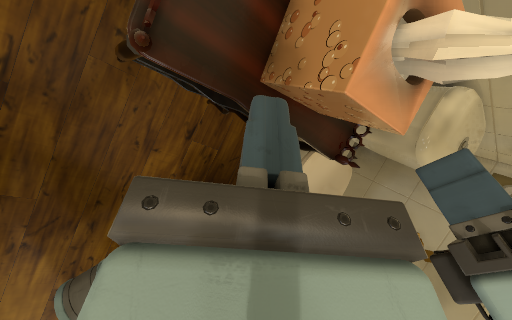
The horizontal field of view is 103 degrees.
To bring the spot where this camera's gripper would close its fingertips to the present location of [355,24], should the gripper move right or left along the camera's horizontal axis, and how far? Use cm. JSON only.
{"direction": "right", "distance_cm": 6.6}

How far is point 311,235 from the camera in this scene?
62 mm

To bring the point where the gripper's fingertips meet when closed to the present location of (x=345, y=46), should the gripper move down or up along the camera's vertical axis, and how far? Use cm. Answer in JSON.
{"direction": "up", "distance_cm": 5.9}

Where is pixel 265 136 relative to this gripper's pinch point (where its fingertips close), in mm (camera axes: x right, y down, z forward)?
(-1, 14, -36)

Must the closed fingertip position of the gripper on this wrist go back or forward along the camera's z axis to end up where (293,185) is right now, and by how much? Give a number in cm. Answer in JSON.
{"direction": "back", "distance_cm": 5.1}

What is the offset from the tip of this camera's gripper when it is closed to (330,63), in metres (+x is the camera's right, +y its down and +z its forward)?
(0.052, -0.050, 0.029)

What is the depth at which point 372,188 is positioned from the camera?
1210mm

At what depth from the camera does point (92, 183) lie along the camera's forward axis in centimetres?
84.5

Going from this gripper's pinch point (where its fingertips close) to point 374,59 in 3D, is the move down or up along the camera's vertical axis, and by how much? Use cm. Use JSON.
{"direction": "up", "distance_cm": 4.7}

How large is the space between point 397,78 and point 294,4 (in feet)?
0.417

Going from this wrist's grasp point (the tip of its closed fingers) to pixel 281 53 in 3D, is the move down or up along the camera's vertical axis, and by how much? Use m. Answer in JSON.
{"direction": "up", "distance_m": 0.085}

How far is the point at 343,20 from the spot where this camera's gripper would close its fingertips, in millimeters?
106

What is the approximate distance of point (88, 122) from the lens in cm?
76.4

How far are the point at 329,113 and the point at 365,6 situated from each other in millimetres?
128

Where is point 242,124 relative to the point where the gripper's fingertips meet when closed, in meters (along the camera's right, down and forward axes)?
(-0.077, -0.164, 0.961)

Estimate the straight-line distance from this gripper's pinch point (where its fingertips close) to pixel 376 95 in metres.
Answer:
0.099

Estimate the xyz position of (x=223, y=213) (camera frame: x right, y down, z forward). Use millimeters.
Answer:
(-10, 16, 62)

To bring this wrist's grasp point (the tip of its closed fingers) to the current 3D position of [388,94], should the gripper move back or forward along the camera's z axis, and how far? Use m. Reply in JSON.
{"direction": "forward", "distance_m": 0.040}

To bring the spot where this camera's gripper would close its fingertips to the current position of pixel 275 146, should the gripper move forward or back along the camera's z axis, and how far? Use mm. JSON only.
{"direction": "back", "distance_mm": 37}

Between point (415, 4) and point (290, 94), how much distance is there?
4.83 inches
